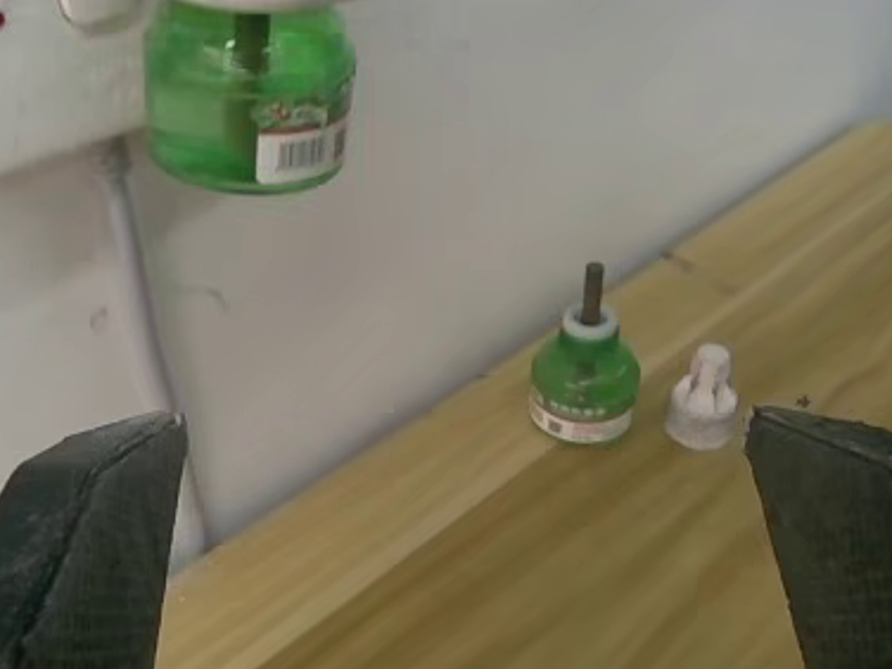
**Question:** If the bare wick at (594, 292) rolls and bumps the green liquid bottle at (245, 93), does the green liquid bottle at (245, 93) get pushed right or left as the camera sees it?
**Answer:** left

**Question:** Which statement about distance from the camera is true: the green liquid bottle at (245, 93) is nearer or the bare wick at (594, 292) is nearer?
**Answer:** the green liquid bottle is nearer

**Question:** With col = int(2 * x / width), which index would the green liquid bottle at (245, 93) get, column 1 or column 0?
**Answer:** column 0

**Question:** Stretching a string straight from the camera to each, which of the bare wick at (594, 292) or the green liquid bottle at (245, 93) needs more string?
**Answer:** the bare wick

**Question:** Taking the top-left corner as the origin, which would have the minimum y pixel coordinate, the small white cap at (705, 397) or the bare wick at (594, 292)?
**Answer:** the bare wick

